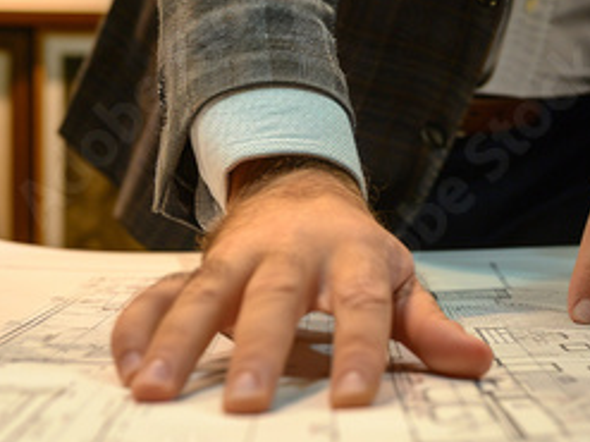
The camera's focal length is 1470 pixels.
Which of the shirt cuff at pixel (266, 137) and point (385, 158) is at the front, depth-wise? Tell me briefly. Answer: The shirt cuff at pixel (266, 137), it seems.
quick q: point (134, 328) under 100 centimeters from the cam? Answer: Yes
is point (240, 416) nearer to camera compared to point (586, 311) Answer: Yes
